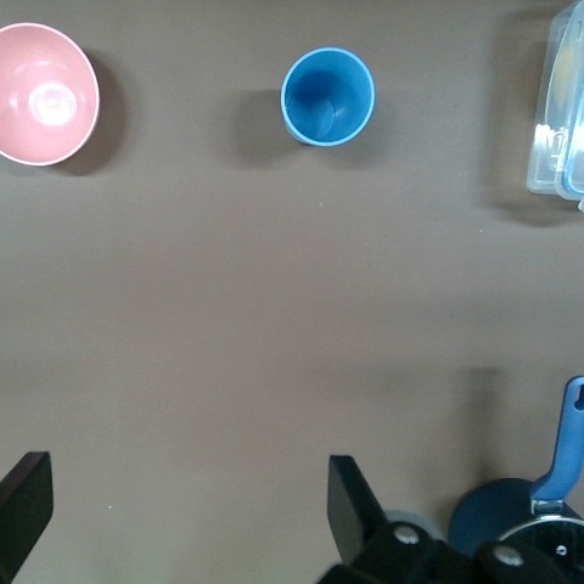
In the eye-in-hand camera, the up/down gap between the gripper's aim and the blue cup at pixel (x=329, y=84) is 0.235 metres up.
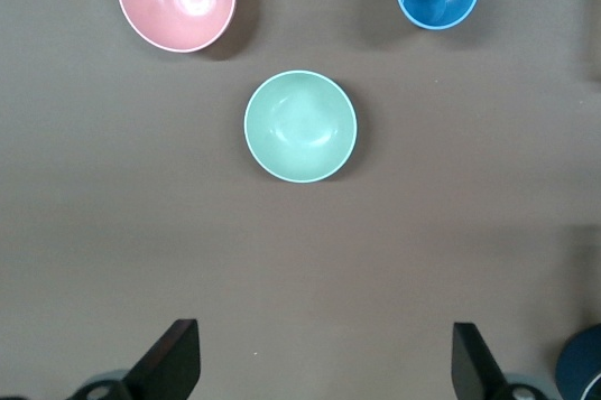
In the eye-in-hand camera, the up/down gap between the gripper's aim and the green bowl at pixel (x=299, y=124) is 0.077 metres up.
